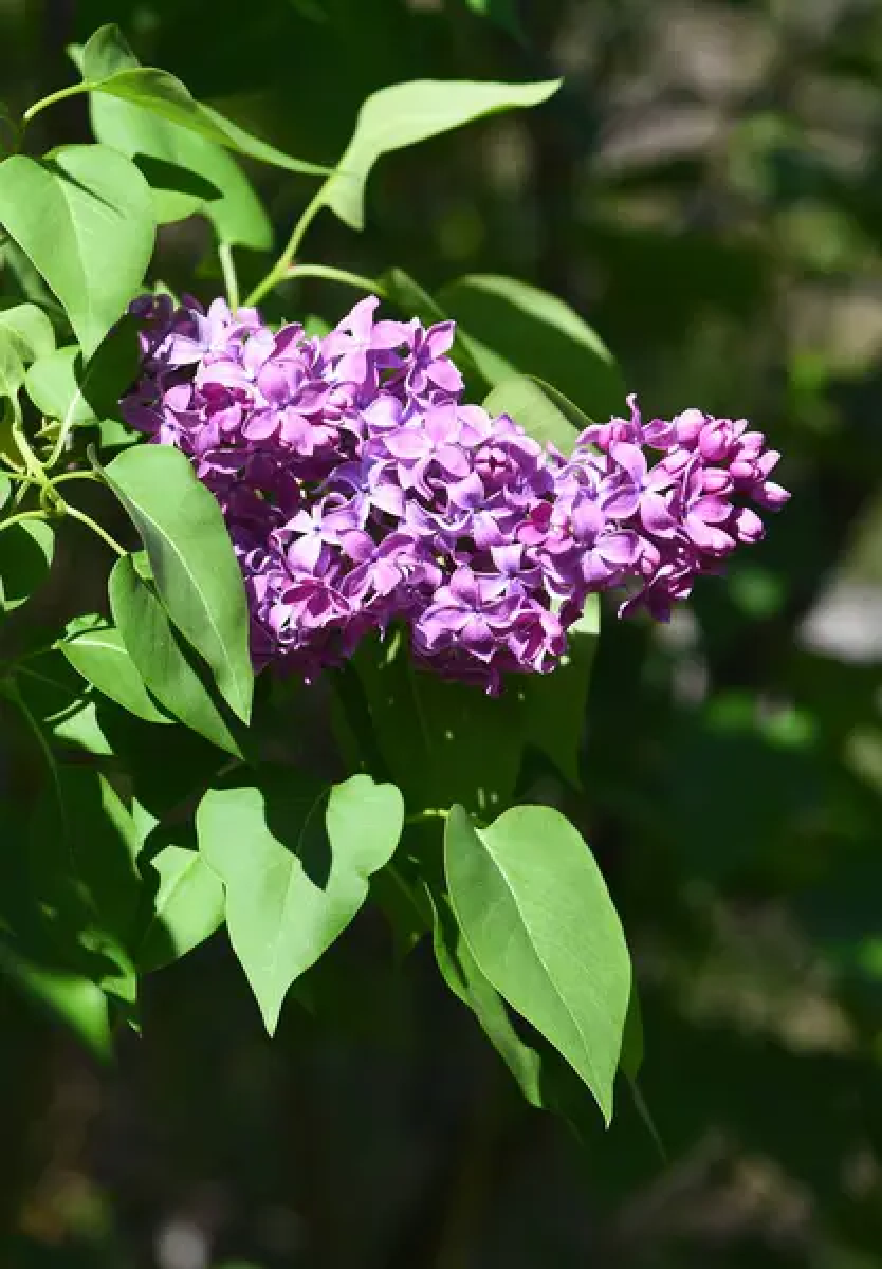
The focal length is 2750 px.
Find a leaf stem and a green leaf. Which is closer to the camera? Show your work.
Leaf stem: at (286, 252), depth ≈ 66.7 cm
Green leaf: at (546, 933), depth ≈ 57.6 cm
Depths: 57.6 < 66.7
Closer to the camera: green leaf
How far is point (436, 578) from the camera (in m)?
0.588
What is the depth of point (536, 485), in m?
0.593
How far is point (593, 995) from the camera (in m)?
0.569
